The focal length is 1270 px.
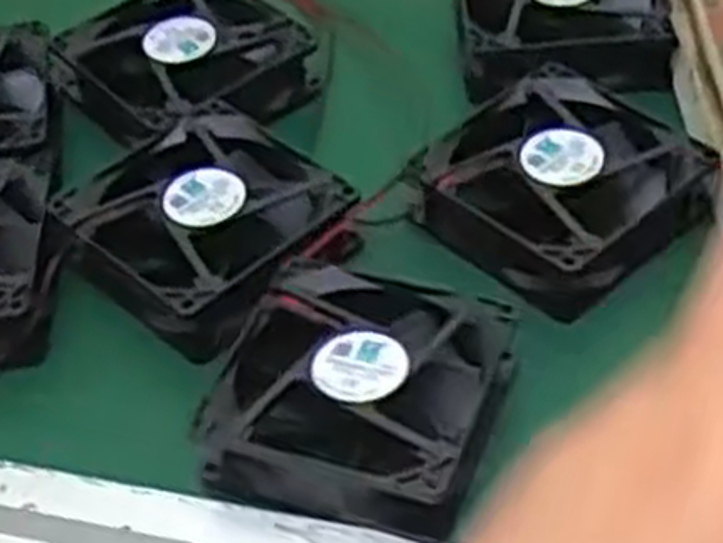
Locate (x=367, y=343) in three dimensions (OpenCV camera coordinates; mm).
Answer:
(2, 22, 388)

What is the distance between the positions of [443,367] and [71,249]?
0.474 feet

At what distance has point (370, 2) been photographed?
0.563 m

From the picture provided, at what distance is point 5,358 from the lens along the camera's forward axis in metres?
0.424

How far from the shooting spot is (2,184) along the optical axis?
458 mm

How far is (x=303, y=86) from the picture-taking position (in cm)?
51.5

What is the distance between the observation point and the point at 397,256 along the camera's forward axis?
455 mm

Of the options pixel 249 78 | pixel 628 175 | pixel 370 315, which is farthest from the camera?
pixel 249 78

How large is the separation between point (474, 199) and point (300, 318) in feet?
0.264

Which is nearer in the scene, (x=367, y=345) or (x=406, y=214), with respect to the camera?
(x=367, y=345)

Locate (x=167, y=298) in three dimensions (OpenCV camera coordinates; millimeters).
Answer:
(-63, 9, 410)

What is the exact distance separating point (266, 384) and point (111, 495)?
0.193ft

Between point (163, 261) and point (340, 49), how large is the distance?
0.150m

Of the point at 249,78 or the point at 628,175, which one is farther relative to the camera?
the point at 249,78

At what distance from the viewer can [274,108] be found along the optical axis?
1.666 ft

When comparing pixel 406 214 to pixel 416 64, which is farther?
pixel 416 64

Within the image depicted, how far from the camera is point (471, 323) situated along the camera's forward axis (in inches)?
15.54

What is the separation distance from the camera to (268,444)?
37.0cm

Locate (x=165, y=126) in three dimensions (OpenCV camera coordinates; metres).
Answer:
(-0.071, -0.052, 0.470)

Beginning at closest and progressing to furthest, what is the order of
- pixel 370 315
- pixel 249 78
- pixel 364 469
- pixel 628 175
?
pixel 364 469 → pixel 370 315 → pixel 628 175 → pixel 249 78

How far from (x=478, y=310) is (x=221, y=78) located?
16.0 cm

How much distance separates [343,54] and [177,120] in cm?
9.6

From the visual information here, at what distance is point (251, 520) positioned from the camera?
372 mm
